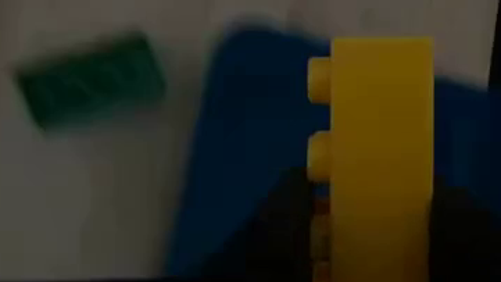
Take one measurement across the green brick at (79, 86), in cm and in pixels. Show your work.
Physical span ~ 6.3 cm
Edges: (26, 102), (159, 63)
Span in the image = sqrt((159 - 26)**2 + (102 - 63)**2) = 139 px
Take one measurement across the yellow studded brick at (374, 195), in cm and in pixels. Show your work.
Physical span ~ 1.9 cm
Edges: (329, 195), (432, 195)
Span in the image = 432 - 329 = 103 px
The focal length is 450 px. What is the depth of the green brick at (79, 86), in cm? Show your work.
Depth = focal length * physical span / span in the image = 450 * 6.3 / 139 = 20.4 cm
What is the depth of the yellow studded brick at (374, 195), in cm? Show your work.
Depth = focal length * physical span / span in the image = 450 * 1.9 / 103 = 8.3 cm
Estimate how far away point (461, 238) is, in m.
0.067
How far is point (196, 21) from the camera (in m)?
0.256
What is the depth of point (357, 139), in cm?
8.5
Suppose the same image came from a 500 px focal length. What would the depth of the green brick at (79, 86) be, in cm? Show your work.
Depth = focal length * physical span / span in the image = 500 * 6.3 / 139 = 22.7 cm
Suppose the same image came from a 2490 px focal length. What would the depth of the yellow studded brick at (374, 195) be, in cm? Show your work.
Depth = focal length * physical span / span in the image = 2490 * 1.9 / 103 = 45.9 cm
